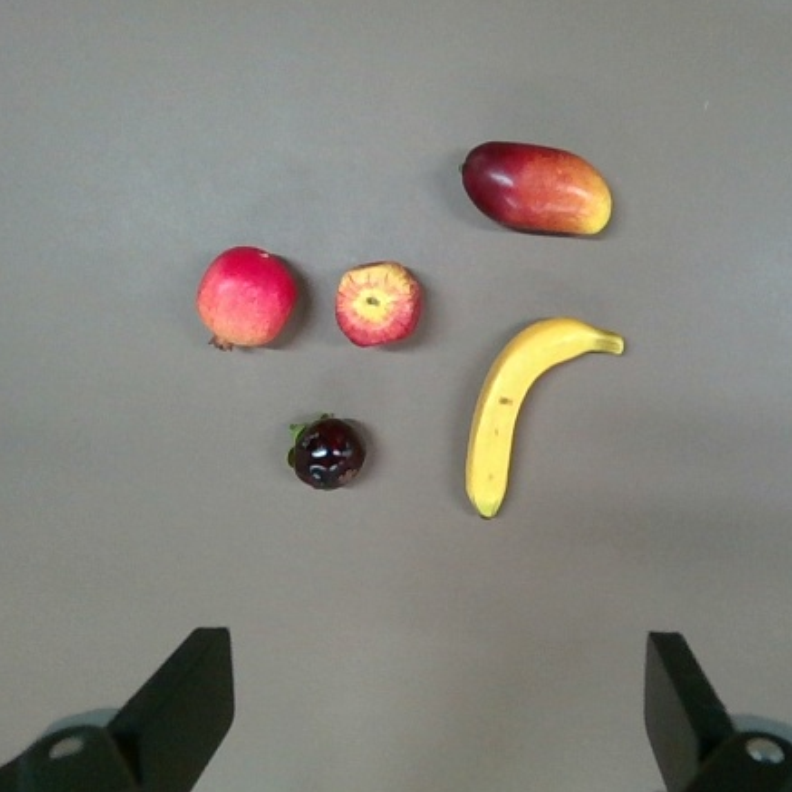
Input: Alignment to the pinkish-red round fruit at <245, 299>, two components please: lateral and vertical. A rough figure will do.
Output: 17 centimetres to the left, 11 centimetres up
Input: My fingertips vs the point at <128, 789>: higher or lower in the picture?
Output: higher
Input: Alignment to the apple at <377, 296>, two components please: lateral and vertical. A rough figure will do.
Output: 7 centimetres to the left, 11 centimetres up
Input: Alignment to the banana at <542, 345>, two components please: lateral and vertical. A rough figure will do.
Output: 6 centimetres to the right, 7 centimetres up
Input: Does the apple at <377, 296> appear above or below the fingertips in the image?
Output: above
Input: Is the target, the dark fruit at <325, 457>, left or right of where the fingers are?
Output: left
